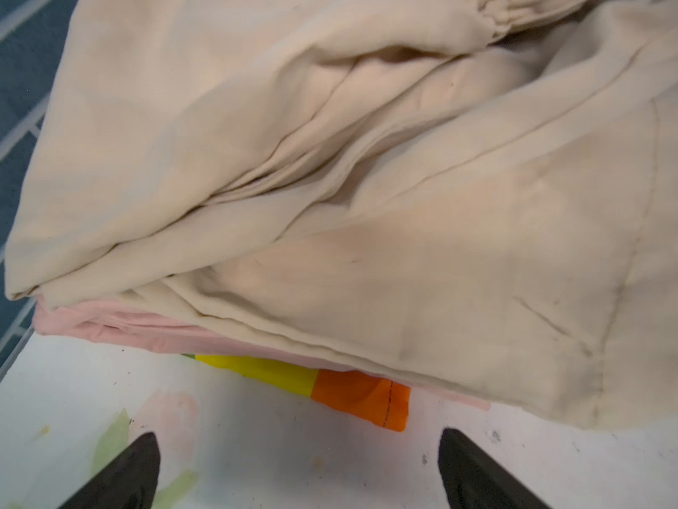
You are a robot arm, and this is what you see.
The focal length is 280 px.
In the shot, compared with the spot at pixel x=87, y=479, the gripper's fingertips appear higher.
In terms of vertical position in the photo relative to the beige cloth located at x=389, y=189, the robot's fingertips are further down.
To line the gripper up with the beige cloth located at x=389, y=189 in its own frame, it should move 3.5 cm to the right and 6.7 cm up.
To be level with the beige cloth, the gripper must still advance 4.4 cm.
